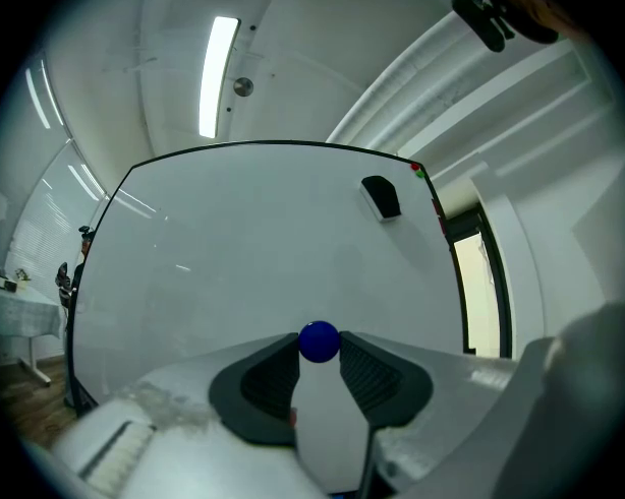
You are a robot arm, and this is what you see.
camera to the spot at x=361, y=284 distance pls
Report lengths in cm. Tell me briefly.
27.0 centimeters, roughly.
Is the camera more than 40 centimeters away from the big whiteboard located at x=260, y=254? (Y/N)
N.
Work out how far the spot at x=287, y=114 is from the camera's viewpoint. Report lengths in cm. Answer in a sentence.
It's roughly 140.4 centimeters from the lens.
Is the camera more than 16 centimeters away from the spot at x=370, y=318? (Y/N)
Y.
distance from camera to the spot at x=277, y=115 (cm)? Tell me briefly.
Maybe 141.9 centimeters.
